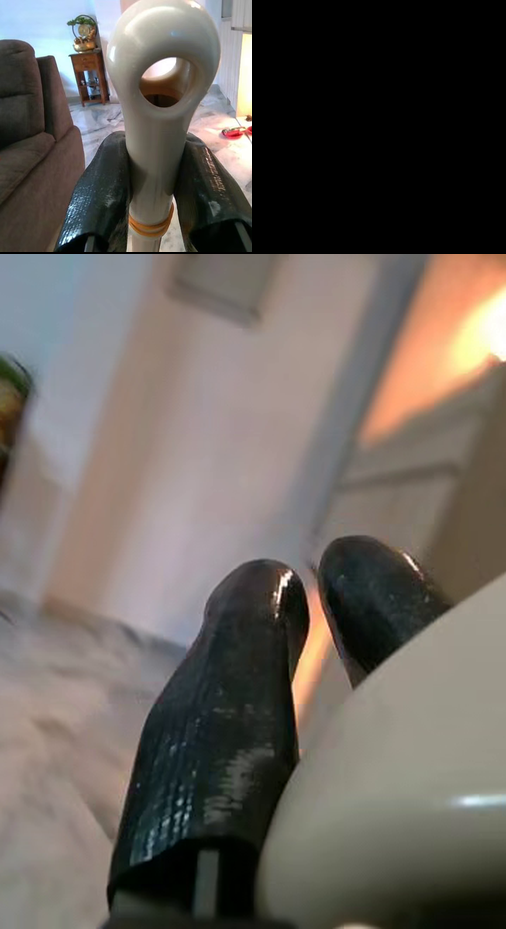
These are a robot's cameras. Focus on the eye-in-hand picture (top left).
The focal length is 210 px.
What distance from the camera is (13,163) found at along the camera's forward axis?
81.5cm

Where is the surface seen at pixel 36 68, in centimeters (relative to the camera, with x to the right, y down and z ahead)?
(-37.7, -23.9, 91.4)

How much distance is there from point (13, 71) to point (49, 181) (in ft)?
1.51

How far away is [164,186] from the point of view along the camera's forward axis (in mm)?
83

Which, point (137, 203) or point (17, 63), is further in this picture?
point (17, 63)

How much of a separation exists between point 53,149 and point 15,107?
0.23 meters

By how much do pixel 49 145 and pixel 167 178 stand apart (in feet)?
2.98

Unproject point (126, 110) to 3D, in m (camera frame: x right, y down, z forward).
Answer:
(0.000, -0.005, 0.067)

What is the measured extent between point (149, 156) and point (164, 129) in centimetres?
1.3

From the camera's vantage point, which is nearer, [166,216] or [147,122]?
[147,122]

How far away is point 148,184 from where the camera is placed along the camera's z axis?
0.270 feet

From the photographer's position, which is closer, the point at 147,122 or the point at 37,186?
the point at 147,122

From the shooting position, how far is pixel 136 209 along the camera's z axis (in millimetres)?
96

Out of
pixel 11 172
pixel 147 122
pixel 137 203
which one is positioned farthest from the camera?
pixel 11 172

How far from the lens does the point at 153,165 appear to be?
0.245 feet

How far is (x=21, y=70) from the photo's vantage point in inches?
34.14

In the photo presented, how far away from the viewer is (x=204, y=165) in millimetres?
68

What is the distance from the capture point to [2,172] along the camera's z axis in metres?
0.80

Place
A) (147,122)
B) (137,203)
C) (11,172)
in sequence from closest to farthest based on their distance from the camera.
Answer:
(147,122)
(137,203)
(11,172)

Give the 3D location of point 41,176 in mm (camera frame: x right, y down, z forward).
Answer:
(-334, 201, 859)

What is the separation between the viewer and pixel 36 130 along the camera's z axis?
921 millimetres

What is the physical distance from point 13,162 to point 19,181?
0.240ft

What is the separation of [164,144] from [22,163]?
2.836ft
